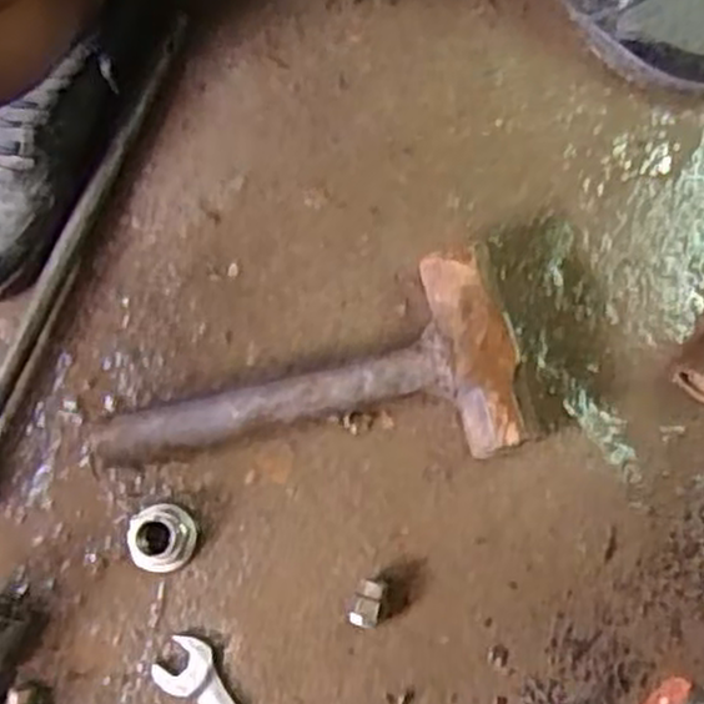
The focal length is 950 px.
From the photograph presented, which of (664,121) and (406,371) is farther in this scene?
(664,121)

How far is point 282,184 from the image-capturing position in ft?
2.052

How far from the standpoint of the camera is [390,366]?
22.23 inches

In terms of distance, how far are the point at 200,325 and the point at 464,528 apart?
209 millimetres

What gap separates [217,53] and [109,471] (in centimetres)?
28.6

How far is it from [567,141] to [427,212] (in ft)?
0.343

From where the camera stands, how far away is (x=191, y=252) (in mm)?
617

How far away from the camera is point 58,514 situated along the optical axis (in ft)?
1.936

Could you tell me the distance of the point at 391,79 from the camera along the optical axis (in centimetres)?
63.5

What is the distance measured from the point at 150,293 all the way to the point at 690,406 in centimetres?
34.8

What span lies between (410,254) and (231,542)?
21.4 centimetres

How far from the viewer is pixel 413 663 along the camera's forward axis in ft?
1.855

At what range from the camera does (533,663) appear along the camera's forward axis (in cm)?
56.4

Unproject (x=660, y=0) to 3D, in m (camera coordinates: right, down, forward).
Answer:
(0.192, -0.218, 0.592)

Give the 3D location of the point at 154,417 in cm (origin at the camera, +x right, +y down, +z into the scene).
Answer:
(-11.8, 3.9, 56.6)

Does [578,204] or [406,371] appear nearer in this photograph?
[406,371]

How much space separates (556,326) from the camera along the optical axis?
606 millimetres

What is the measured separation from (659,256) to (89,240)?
1.208 feet

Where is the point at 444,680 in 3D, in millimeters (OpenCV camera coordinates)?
(55, 194, 563)

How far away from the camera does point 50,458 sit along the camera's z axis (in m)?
0.594

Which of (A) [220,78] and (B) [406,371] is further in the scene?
(A) [220,78]
